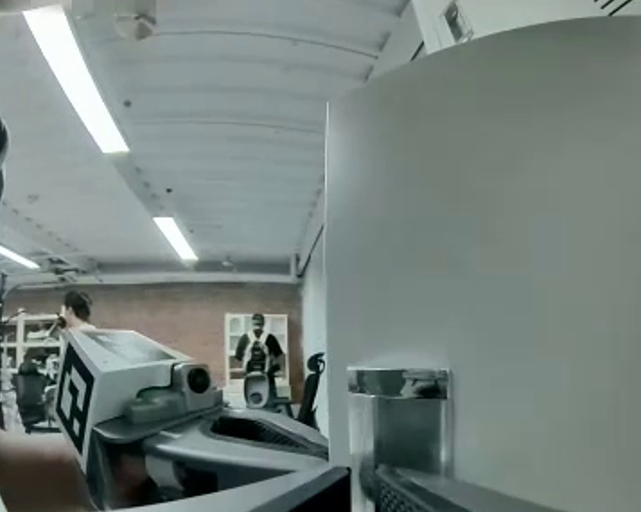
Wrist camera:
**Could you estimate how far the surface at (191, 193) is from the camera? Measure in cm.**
278.3

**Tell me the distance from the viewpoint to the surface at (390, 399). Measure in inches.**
3.8

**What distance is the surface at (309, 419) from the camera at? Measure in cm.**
202.5

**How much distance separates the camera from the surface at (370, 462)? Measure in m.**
0.088

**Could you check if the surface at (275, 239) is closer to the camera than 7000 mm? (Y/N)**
Y.

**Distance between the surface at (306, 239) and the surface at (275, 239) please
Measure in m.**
0.431

